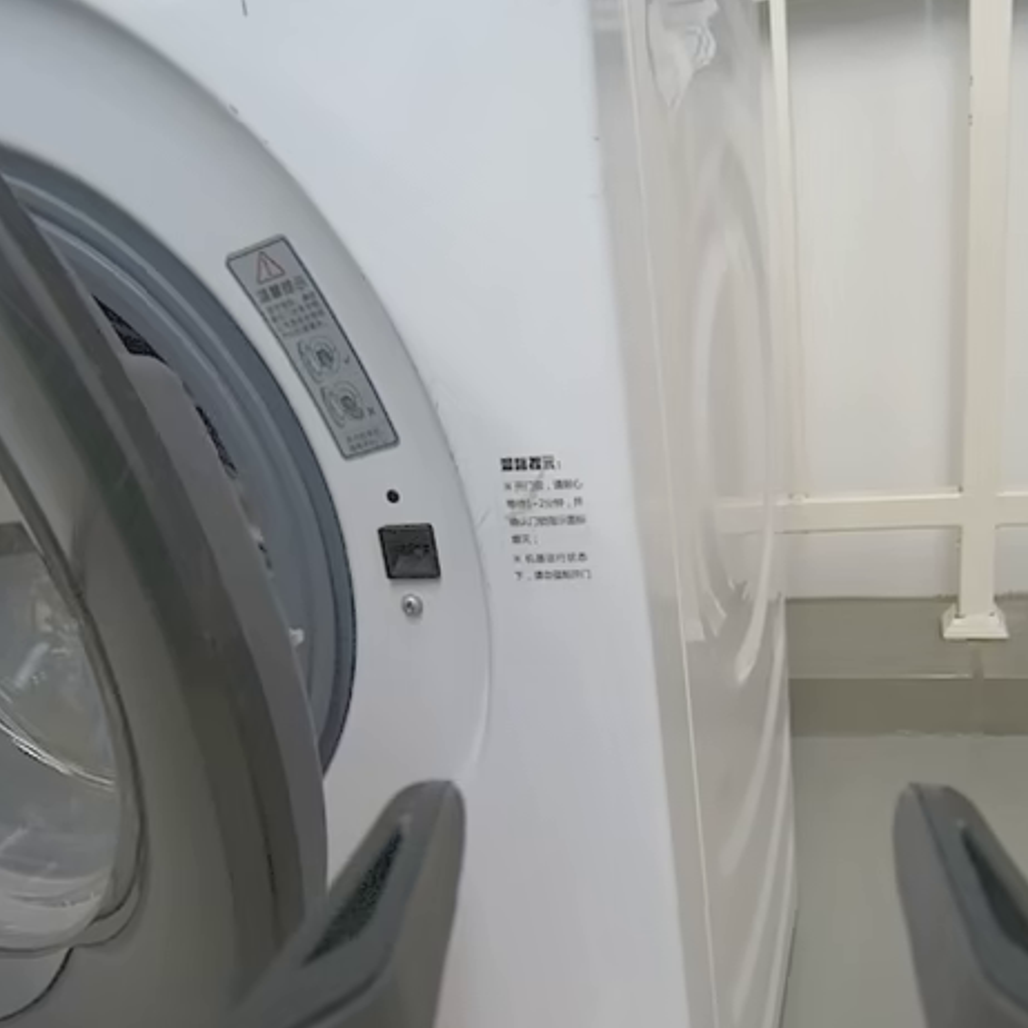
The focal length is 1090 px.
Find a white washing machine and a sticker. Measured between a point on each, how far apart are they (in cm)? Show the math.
White washing machine: pixel (234, 145), depth ≈ 37.4 cm
Sticker: pixel (274, 279), depth ≈ 39.5 cm
Difference across the image ≈ 4.0 cm
Depth difference = 39.5 - 37.4 = 2.1 cm
Straight-line distance = sqrt(difference across the image^2 + depth difference^2) = sqrt(4.0^2 + 2.1^2) = 4.5 cm
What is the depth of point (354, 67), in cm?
34.6
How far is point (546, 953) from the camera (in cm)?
46.4
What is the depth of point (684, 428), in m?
0.44
